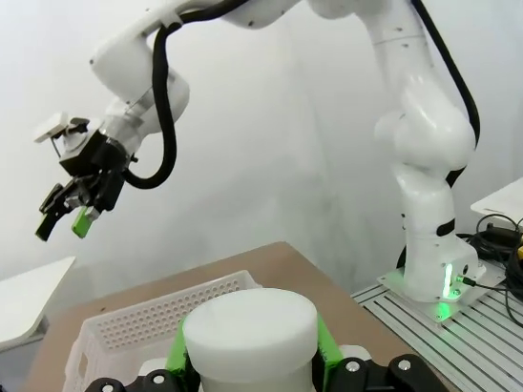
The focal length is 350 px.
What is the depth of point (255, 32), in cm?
120.2
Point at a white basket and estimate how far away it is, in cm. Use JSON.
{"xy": [114, 343], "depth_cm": 53.6}
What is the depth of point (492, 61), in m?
1.256
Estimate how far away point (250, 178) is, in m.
1.349
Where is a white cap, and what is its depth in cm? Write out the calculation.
Position in the image: (247, 336)
Edge pixels: (186, 345), (316, 326)
Size in the image = √((316 - 186)² + (345 - 326)²) = 131 px
Actual size ≈ 4.6 cm
Distance from the camera = focal length · actual size / size in the image = 350 · 4.6 / 131 = 12.3 cm
